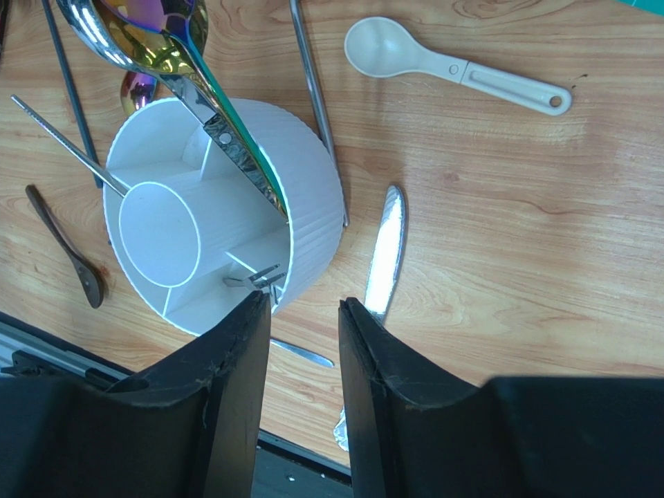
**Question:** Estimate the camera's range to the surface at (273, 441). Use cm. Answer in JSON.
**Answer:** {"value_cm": 42.8}

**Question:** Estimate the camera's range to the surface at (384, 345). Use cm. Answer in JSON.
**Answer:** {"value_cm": 9.7}

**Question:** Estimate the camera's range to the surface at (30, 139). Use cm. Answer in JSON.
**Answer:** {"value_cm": 46.1}

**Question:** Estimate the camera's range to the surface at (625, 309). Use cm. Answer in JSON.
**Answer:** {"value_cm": 26.6}

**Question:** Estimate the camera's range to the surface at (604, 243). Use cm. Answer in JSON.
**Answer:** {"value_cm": 26.1}

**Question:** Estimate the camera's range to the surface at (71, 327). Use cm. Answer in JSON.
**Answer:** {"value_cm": 52.5}

